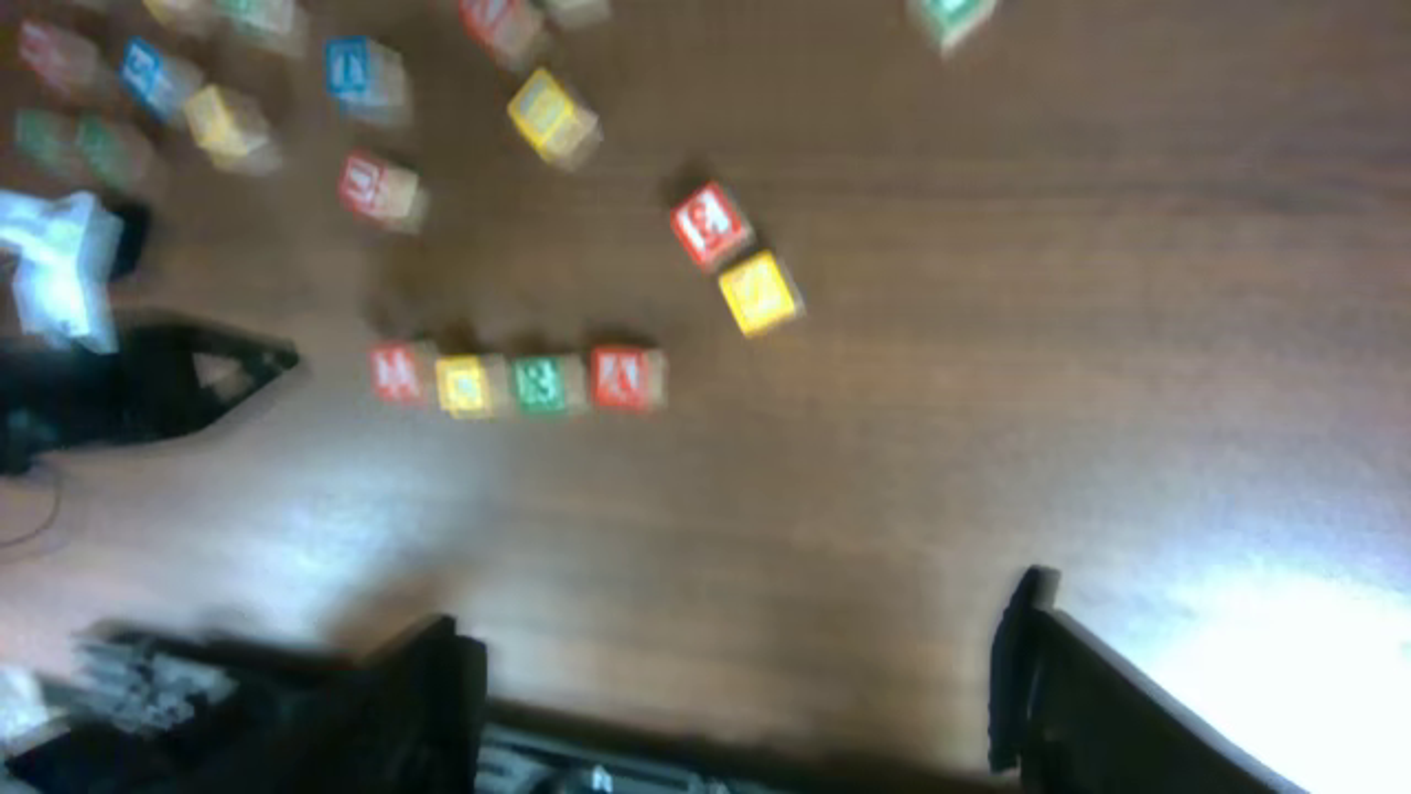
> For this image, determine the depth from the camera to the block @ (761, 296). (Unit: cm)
The estimated depth of the block @ (761, 296) from the camera is 36 cm.
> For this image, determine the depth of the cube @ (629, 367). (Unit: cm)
The estimated depth of the cube @ (629, 367) from the camera is 39 cm.
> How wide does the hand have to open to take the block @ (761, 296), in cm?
The real-world width of the block @ (761, 296) is close to 3 cm.
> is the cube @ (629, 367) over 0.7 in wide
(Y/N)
Y
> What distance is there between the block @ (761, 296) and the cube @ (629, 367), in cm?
Measured point to point, the block @ (761, 296) and the cube @ (629, 367) are 8 cm apart.
